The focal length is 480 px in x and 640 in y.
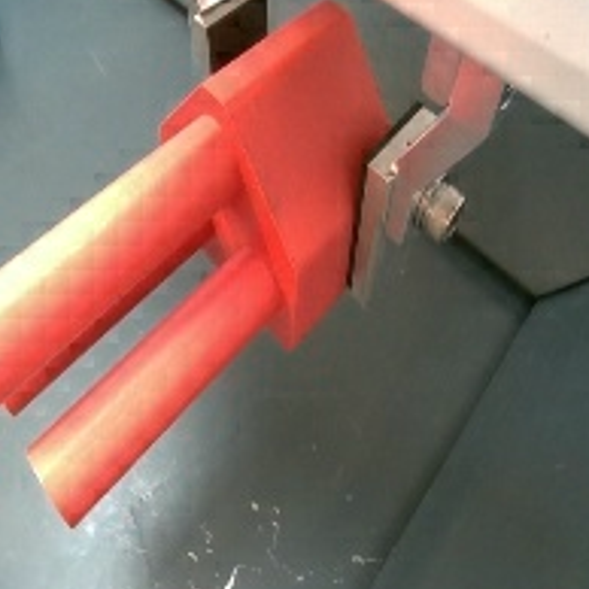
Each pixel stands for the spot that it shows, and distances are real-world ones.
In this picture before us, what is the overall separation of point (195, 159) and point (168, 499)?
4.82 inches

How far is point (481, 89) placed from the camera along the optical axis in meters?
0.100

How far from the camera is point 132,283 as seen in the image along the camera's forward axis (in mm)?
102

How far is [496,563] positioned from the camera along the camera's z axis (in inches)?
6.12

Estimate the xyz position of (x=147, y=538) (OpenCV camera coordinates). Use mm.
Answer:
(-57, 71, 181)

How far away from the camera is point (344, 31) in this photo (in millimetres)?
118

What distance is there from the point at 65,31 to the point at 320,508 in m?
0.291

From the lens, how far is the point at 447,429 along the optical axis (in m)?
0.214

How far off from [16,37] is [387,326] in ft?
0.932

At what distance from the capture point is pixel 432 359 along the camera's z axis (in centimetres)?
22.9

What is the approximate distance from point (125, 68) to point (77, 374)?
17.0cm

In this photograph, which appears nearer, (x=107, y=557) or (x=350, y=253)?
(x=350, y=253)

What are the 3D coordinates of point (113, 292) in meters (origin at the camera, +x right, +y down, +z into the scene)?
(-0.038, 0.000, 0.099)

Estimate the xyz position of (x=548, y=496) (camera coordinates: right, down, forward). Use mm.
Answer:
(86, 52, 163)

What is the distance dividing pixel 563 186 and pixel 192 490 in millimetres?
202

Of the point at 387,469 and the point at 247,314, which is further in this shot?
the point at 387,469

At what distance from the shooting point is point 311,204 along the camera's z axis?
11.2cm

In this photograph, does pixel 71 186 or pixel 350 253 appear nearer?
pixel 350 253

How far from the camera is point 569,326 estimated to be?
0.216 meters

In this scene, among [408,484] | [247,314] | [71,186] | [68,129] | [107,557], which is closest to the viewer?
[247,314]

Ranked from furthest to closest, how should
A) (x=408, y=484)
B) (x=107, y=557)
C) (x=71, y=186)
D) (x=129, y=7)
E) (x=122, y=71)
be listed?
1. (x=129, y=7)
2. (x=122, y=71)
3. (x=71, y=186)
4. (x=408, y=484)
5. (x=107, y=557)

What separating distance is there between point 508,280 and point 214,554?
7.14 inches

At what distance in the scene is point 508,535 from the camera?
0.160 m
